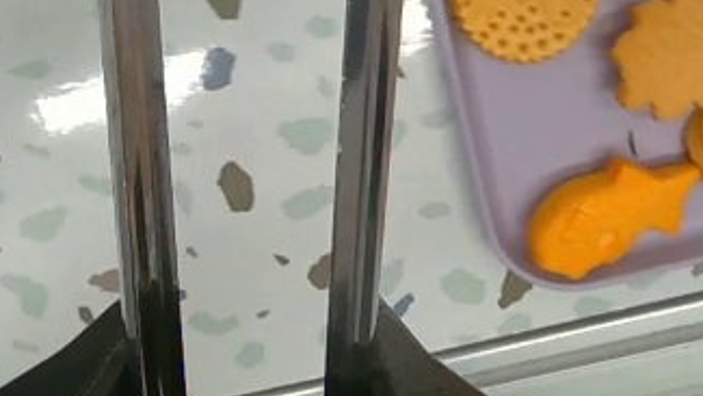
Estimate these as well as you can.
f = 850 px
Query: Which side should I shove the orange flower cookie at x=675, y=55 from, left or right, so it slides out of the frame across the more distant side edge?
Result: right
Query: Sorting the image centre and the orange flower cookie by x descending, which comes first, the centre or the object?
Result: the object
